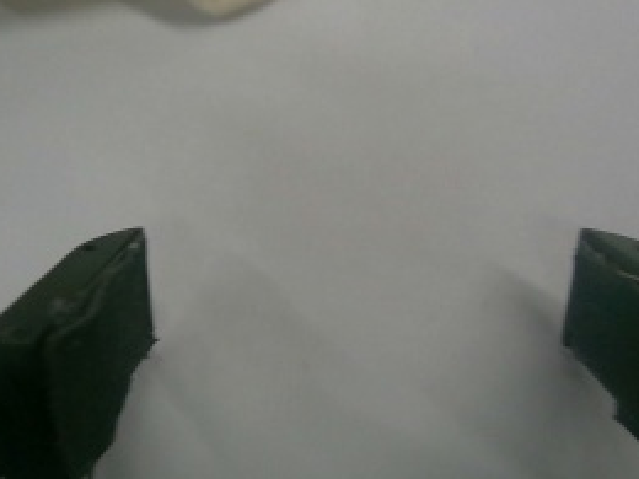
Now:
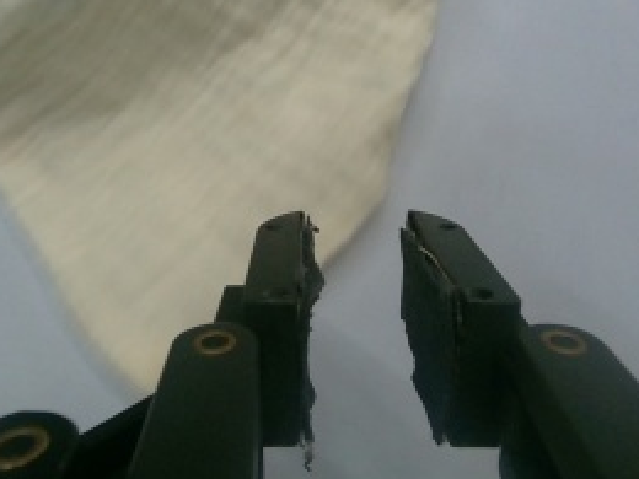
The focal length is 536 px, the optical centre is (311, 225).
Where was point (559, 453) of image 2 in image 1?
on the gripper
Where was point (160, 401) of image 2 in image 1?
on the gripper
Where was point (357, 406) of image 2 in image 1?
out of view
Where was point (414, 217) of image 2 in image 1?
on the gripper
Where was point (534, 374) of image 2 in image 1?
on the gripper
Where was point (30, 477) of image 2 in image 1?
on the gripper
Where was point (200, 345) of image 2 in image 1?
on the gripper
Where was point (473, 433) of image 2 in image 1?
on the gripper
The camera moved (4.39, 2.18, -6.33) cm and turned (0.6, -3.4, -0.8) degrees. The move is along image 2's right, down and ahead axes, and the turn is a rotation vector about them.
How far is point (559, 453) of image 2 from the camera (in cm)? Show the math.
In image 1: it moves with the camera, so can't triangulate
Depth by eye ≈ 5.6 cm
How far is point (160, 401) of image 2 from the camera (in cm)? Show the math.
In image 1: it moves with the camera, so can't triangulate
Depth by eye ≈ 6.0 cm
